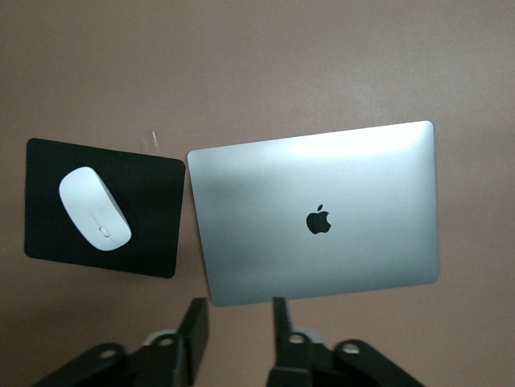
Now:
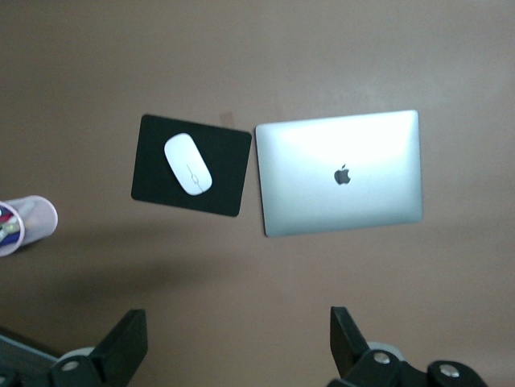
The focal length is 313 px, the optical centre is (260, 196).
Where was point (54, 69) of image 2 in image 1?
out of view
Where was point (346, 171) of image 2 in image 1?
[324, 214]
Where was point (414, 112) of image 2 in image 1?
[428, 123]
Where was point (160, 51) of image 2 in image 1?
[41, 44]
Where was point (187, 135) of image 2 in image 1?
[90, 170]
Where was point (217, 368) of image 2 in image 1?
out of view
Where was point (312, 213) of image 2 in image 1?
[277, 273]
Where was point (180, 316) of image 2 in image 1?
out of view
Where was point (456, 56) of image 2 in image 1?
[497, 31]
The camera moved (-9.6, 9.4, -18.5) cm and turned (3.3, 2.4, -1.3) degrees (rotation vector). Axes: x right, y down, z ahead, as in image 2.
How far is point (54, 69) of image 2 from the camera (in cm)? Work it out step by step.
Same point in image 1: out of view, so can't triangulate
Depth by eye ≈ 55.8 cm
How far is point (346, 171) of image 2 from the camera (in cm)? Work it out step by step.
Same point in image 1: (324, 214)
Lens distortion: small
With the camera's turn undone = (324, 214) rotated by (-3.3, -2.4, 1.3) degrees = (310, 233)
Shift in y = 233 − 171 = 62 px
Pixels from centre = 233 − 196 = 37 px
Depth = (focal length × move down − pixels from centre × move ahead) ÷ shift = (313 × 9.4 − 37 × (-18.5)) ÷ 62 = (2942.2 − (-684.5)) ÷ 62 = 3626.7 ÷ 62 = 58.5 cm
